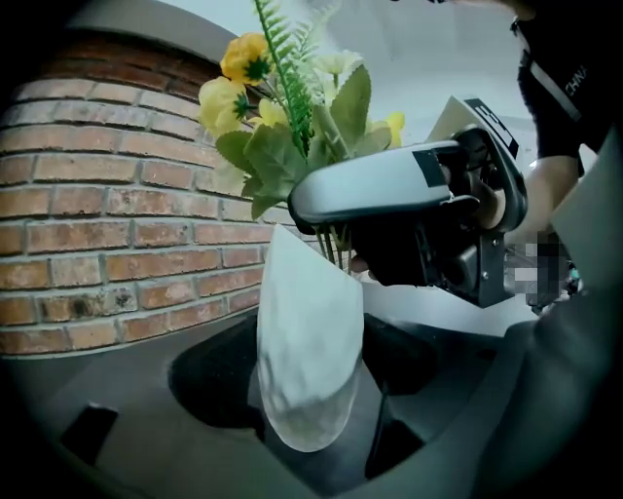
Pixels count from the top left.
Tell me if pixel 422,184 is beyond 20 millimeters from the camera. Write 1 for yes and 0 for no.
1
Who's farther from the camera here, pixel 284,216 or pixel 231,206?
pixel 284,216
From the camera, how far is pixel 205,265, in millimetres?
approximately 289 millimeters
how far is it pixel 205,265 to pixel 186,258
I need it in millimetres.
approximately 46 millimeters
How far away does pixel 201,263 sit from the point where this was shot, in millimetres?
approximately 282 millimeters
